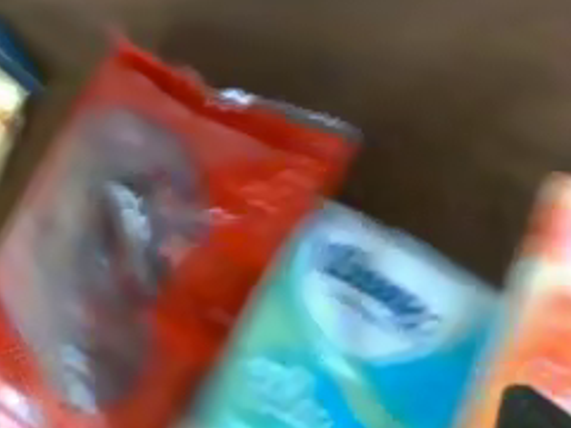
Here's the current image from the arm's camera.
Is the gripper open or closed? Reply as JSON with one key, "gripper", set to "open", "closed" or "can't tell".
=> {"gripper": "can't tell"}
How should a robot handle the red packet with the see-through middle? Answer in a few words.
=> Grip gently, without crushing it
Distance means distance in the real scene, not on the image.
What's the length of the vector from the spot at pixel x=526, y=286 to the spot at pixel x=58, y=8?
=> about 210 mm
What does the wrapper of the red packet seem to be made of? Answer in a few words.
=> Thin, shiny plastic film
